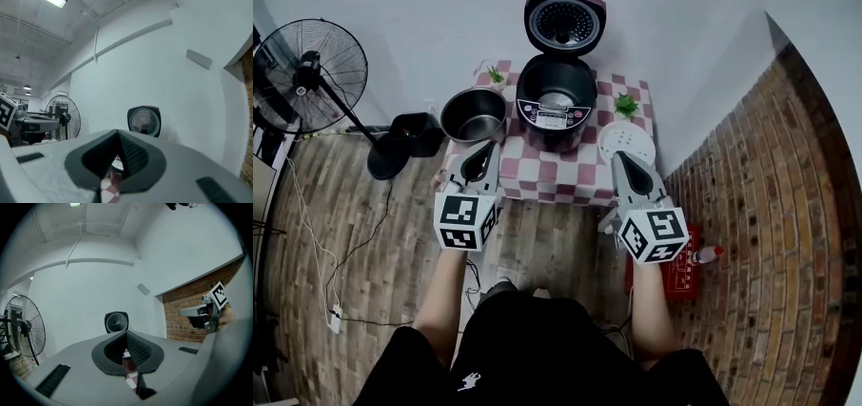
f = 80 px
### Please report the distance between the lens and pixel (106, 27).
About 1122 mm.

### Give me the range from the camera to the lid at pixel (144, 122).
About 631 mm.

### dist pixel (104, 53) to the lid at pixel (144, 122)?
About 1159 mm.

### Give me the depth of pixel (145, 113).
About 620 mm.

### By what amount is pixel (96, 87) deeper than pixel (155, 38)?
About 430 mm.

